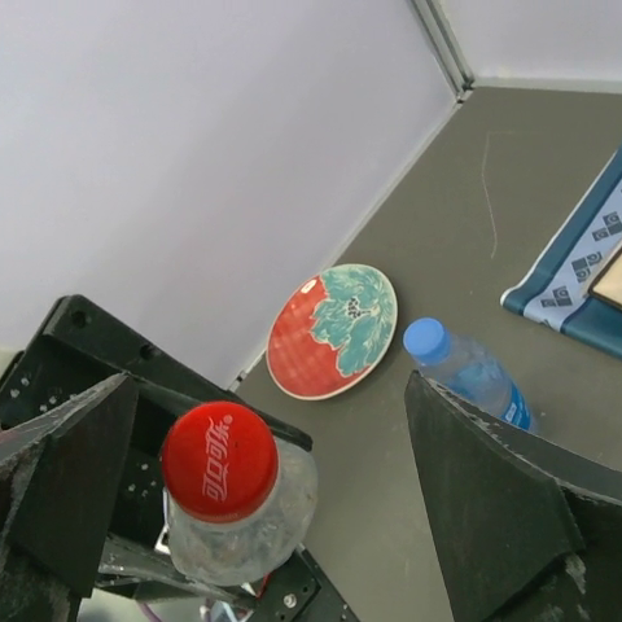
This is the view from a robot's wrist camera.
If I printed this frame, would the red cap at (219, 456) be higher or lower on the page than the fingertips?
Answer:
lower
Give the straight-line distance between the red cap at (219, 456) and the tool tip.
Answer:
2.9 centimetres
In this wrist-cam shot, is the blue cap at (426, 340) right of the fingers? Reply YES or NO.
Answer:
YES
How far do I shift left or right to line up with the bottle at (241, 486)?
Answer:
left 0.7 centimetres
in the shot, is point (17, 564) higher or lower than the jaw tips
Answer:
lower
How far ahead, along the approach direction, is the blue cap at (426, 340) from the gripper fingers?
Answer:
15.0 centimetres
